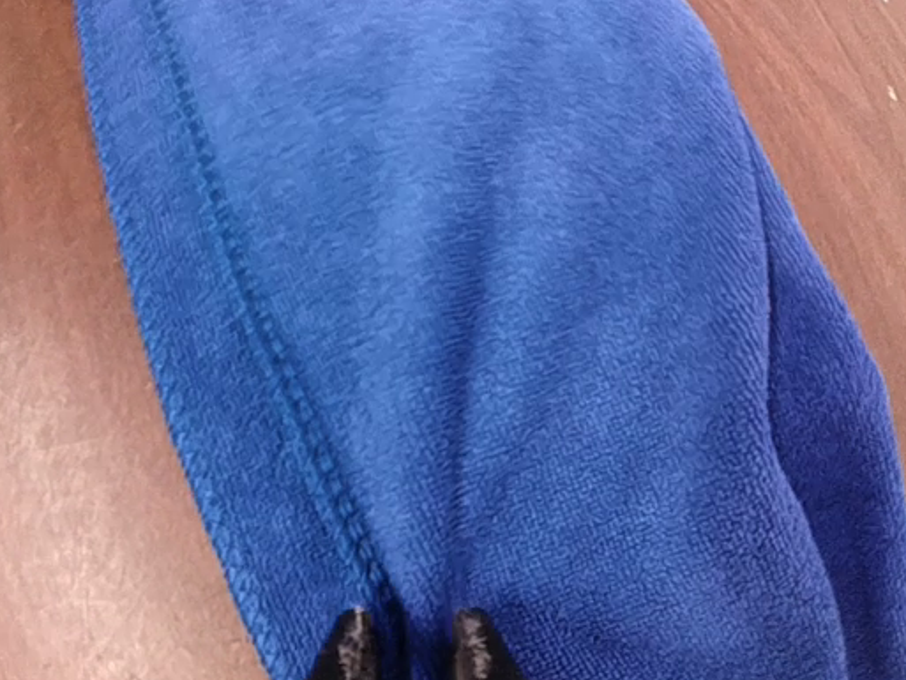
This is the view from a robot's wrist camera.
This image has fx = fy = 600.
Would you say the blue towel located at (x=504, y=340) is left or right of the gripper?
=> right
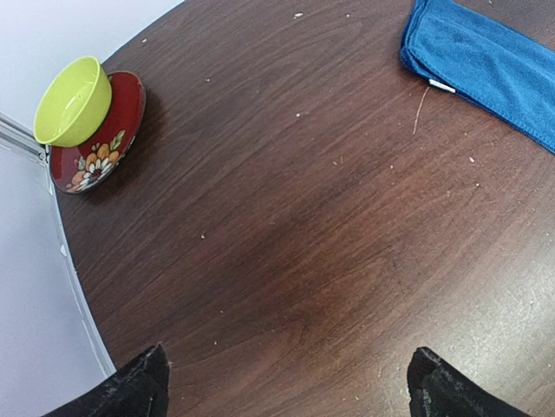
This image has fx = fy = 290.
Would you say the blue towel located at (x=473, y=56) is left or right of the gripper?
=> right
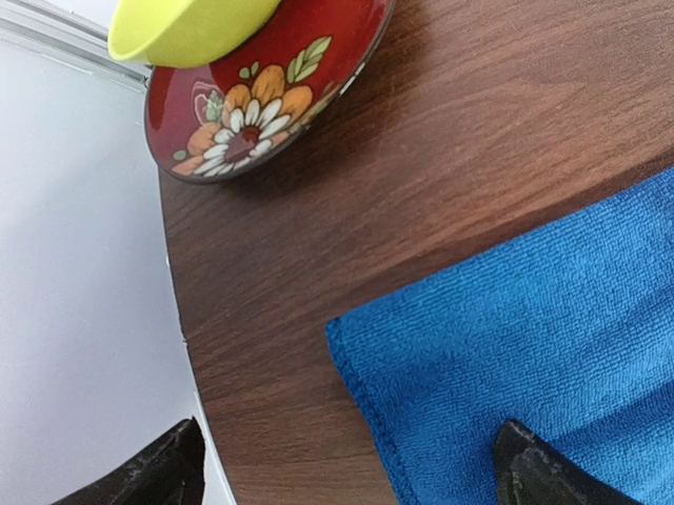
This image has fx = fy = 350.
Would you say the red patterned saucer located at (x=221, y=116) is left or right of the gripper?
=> left
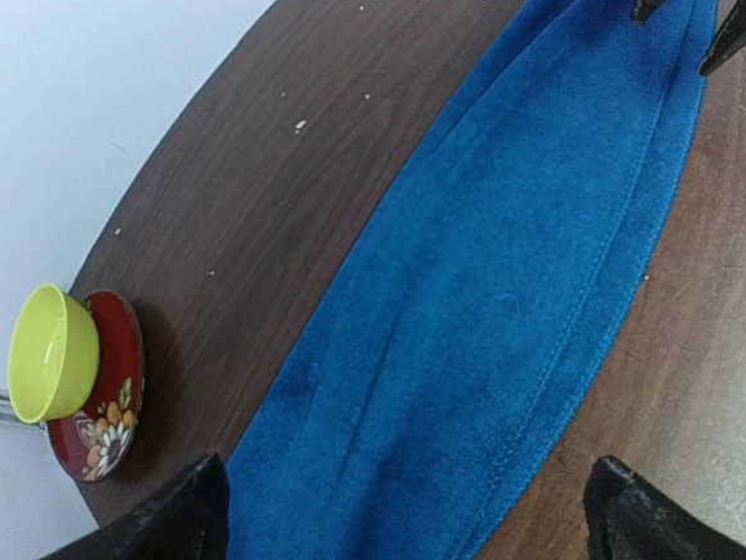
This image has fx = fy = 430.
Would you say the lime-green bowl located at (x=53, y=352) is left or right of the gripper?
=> left
